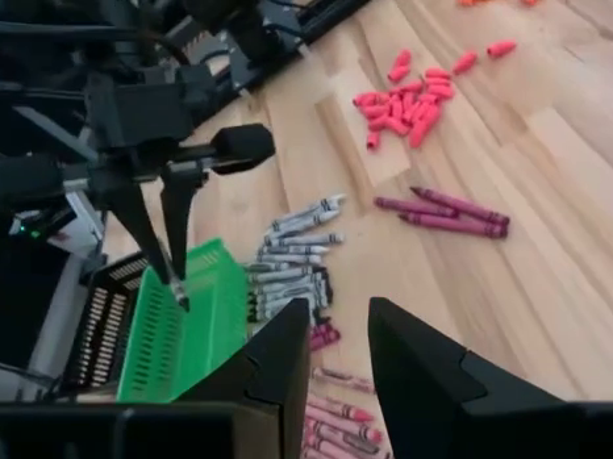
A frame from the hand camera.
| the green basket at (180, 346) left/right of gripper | left |
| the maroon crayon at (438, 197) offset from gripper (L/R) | right: 104 millimetres |
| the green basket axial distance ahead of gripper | 283 millimetres |
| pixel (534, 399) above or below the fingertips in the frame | below |
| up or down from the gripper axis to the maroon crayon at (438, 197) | down |
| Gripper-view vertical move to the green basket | down |
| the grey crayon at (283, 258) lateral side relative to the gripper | left |
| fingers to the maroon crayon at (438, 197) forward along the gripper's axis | 251 millimetres |
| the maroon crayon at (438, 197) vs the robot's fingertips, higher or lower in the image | higher |
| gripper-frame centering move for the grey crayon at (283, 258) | left: 29 millimetres, down: 110 millimetres |
